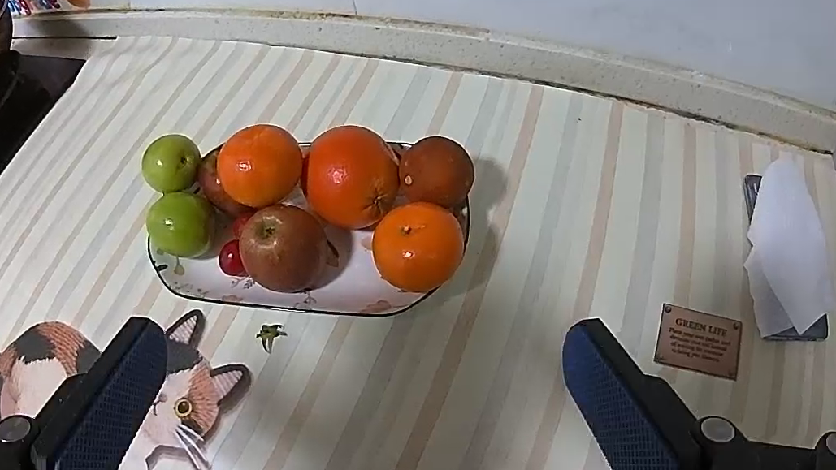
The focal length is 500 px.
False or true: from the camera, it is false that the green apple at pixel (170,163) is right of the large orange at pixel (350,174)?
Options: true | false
true
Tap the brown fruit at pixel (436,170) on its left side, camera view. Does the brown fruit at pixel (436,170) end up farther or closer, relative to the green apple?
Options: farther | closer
farther
